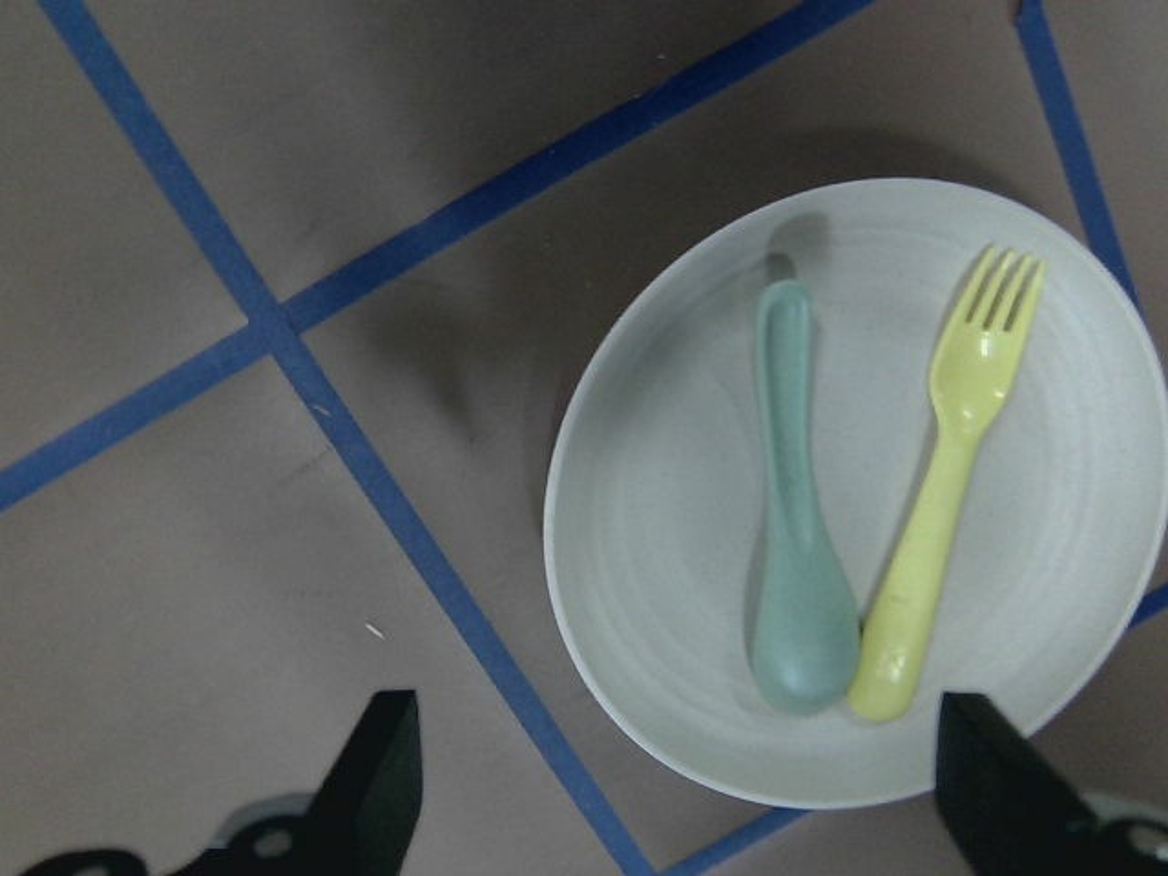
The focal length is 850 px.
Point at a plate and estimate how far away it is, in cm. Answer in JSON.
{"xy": [654, 482], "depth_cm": 27.5}
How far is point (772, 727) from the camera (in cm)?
29.8
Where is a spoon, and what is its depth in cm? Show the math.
Pixel: (805, 646)
Edge pixels: (804, 285), (804, 712)
Size in the image = 712 - 285 = 427 px
Physical size ≈ 14.1 cm
Distance = focal length · physical size / size in the image = 850 · 14.1 / 427 = 28.1 cm
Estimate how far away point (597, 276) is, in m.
0.266
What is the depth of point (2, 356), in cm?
25.5
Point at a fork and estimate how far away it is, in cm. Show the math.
Pixel: (988, 329)
Edge pixels: (863, 715), (1011, 251)
Size in the image = √((1011 - 863)² + (715 - 251)²) = 487 px
Physical size ≈ 15.8 cm
Distance = focal length · physical size / size in the image = 850 · 15.8 / 487 = 27.6 cm
